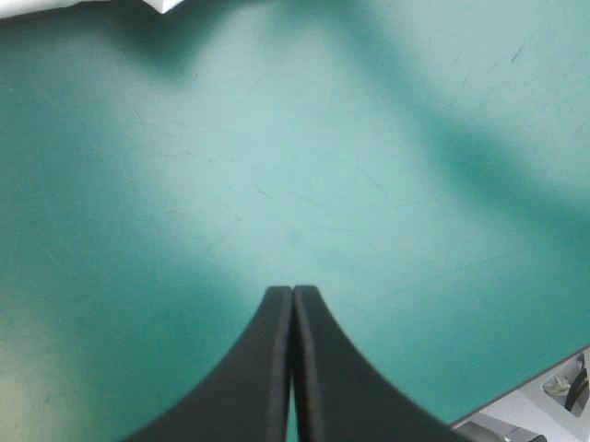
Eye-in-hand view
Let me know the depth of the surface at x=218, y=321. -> 29.6 cm
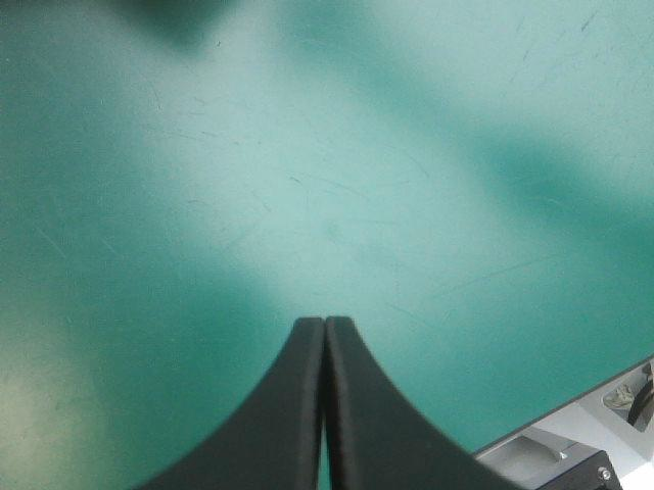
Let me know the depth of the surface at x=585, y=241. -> 33.6 cm
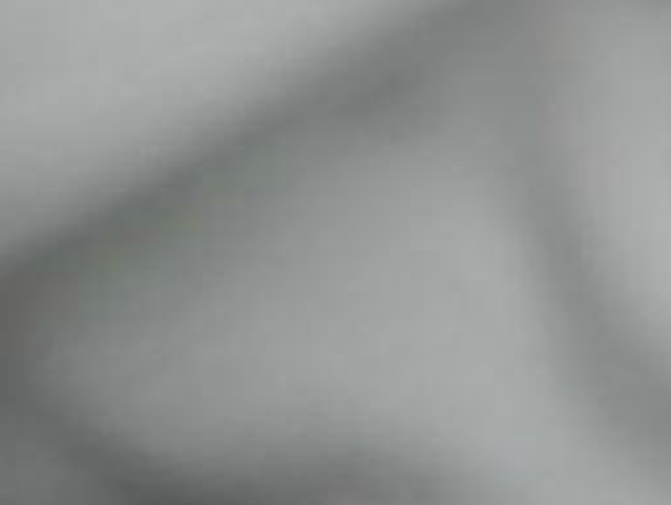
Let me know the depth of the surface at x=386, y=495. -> 12.1 cm
